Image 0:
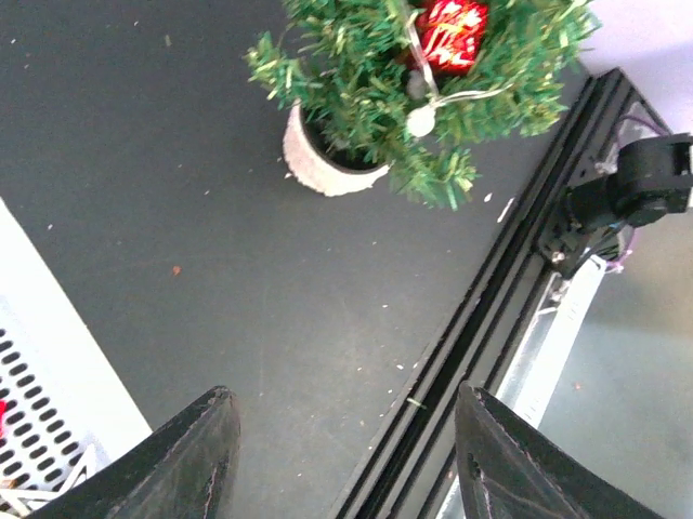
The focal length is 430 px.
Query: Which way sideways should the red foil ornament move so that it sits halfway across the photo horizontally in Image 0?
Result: left
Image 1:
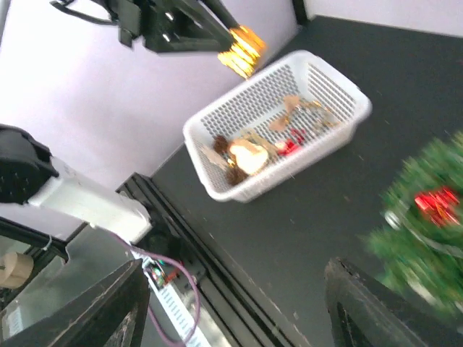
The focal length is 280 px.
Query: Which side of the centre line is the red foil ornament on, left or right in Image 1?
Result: right
